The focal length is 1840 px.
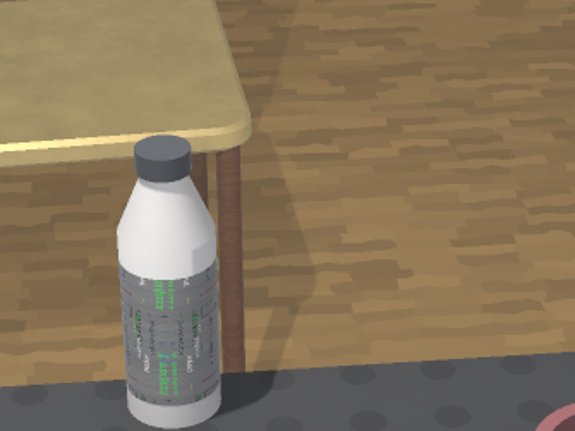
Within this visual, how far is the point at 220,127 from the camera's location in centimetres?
206.2

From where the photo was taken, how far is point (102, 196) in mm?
2884

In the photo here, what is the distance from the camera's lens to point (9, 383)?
243.5 cm

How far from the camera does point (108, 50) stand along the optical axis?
2247 millimetres

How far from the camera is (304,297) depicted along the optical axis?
103.02 inches

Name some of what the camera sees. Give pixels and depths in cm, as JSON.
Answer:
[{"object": "bottle", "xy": [169, 291], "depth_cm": 97.7}]

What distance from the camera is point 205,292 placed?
3.244ft

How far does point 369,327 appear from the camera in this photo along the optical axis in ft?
8.361

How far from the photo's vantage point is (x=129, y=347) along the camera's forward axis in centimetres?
100.8
